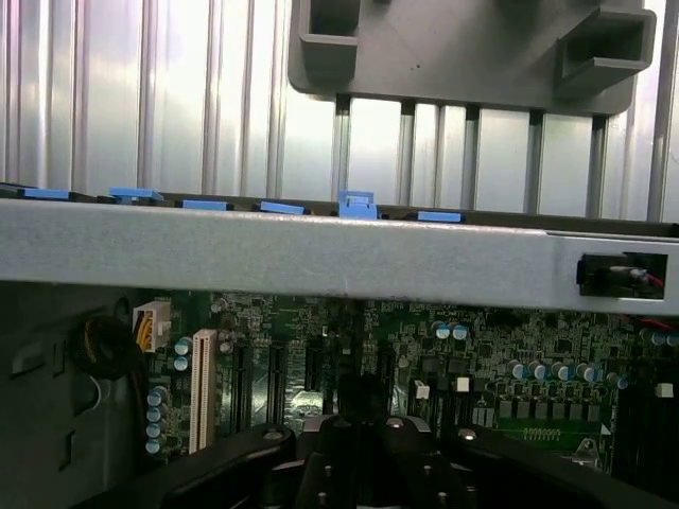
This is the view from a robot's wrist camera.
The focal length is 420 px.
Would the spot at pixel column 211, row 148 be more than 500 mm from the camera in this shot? No
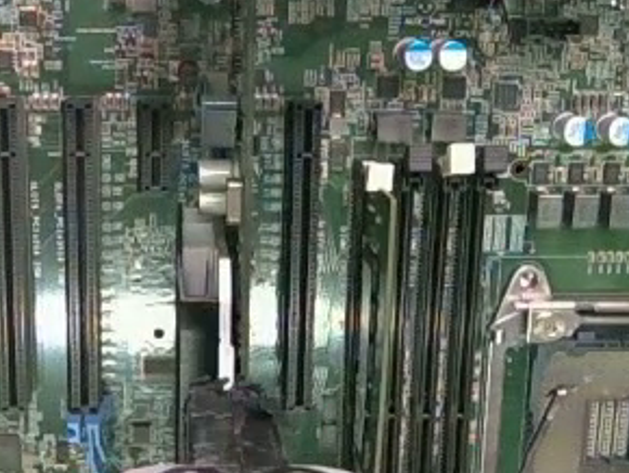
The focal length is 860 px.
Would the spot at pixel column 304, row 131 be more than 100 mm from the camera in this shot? Yes
